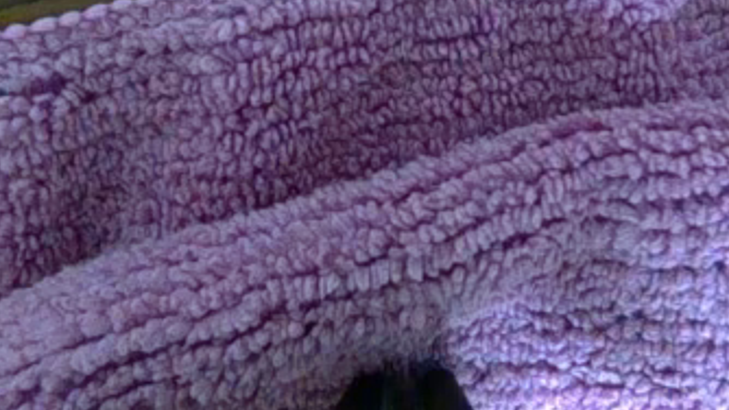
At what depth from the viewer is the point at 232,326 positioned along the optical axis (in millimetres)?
73

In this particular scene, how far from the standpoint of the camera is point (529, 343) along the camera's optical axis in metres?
0.08

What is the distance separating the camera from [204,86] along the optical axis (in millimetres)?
81

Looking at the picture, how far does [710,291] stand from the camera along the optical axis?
3.06 inches

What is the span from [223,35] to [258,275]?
1.08 inches

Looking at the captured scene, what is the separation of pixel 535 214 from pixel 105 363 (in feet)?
0.15

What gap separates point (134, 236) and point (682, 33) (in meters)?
0.07

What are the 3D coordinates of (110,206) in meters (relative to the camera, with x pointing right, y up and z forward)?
(-0.029, 0.000, 0.084)

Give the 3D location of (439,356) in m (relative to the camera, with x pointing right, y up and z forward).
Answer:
(0.009, -0.017, 0.083)

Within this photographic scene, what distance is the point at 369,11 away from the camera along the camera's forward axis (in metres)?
0.08

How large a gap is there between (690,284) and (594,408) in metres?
0.02

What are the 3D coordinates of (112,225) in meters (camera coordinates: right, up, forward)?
(-0.029, -0.002, 0.085)

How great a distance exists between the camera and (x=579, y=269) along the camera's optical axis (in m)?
0.08

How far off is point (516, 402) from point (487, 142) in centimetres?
3.1

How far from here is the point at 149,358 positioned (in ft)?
0.24

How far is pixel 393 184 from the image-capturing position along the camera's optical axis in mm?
76

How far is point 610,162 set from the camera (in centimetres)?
7.3
